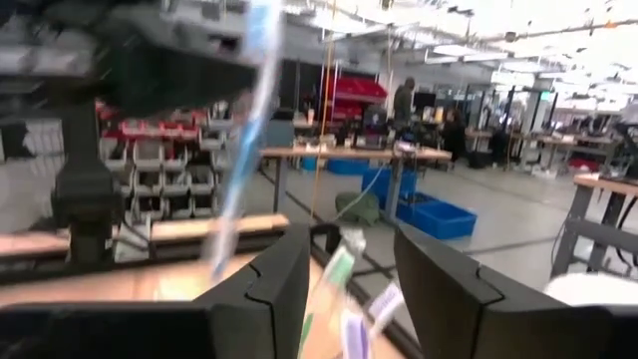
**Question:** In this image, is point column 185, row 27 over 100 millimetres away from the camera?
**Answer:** yep

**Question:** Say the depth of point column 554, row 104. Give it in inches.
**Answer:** 197

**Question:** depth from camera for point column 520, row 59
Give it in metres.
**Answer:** 4.97

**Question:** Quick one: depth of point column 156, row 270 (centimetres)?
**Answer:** 53

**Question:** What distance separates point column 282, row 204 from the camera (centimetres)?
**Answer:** 278

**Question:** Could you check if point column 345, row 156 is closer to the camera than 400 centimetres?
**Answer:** yep

